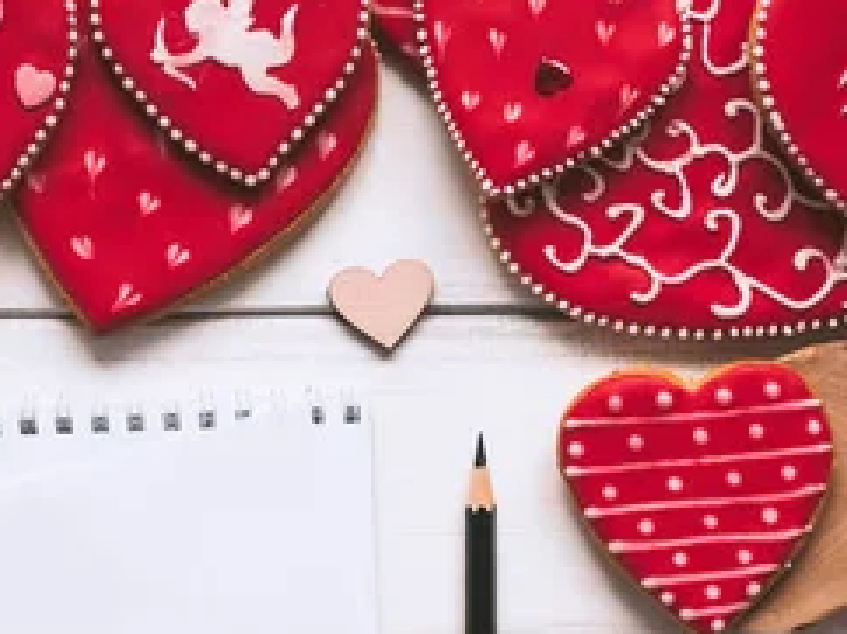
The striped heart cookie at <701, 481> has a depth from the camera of 69.7 cm.
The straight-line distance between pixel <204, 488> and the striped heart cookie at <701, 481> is 12.2 cm.
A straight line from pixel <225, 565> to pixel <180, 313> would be 6.4 cm long.
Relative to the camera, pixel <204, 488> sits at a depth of 70.4 cm.
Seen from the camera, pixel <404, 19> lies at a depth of 69.4 cm.
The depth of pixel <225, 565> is 70.3 cm.
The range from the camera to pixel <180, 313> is 70.7 cm.
